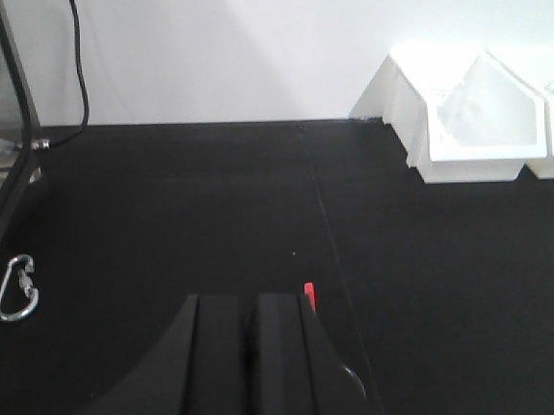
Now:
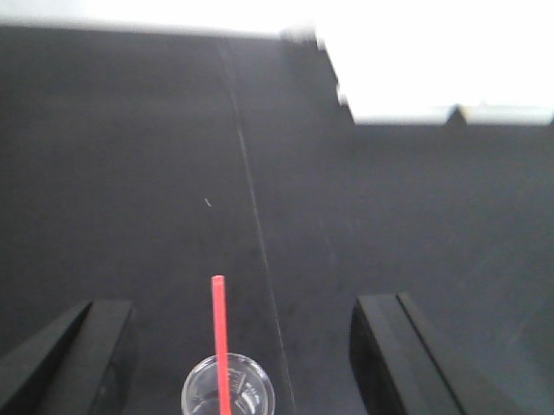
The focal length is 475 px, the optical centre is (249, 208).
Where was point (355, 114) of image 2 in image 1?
[424, 174]
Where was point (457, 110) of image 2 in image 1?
[525, 166]
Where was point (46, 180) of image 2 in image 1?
[157, 241]
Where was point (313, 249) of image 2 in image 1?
[395, 291]
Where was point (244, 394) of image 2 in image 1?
hidden
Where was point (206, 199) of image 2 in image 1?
[292, 251]
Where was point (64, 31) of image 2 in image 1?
[167, 129]
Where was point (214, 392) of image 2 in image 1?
hidden
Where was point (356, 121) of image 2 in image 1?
[425, 181]
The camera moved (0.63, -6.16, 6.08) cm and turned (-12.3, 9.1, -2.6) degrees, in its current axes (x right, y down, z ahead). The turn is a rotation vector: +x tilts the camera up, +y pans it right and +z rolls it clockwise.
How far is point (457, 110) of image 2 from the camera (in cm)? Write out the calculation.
Match in image 1: (525, 166)
Lens distortion: small
Without the rotation = (525, 166) rotated by (12.3, -9.1, 2.6) degrees = (444, 78)
Disparity in y = 78 - 110 = -32 px
Pixels from centre = 78 - 208 = -130 px
Depth = (focal length * move down - pixels from centre * move ahead) / disparity = (475 * (-6.16) - (-130) * 6.08) / (-32) = (-2926 - (-790.4)) / (-32) = -2135.6 / (-32) = 66.7 cm
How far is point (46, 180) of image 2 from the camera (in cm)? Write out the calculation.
Match in image 1: (157, 241)
Lens distortion: small
Without the rotation = (157, 241) rotated by (12.3, -9.1, 2.6) degrees = (75, 131)
Disparity in y = 131 - 180 = -49 px
Pixels from centre = 131 - 208 = -77 px
Depth = (focal length * move down - pixels from centre * move ahead) / disparity = (475 * (-6.16) - (-77) * 6.08) / (-49) = (-2926 - (-468.16)) / (-49) = -2457.84 / (-49) = 50.2 cm
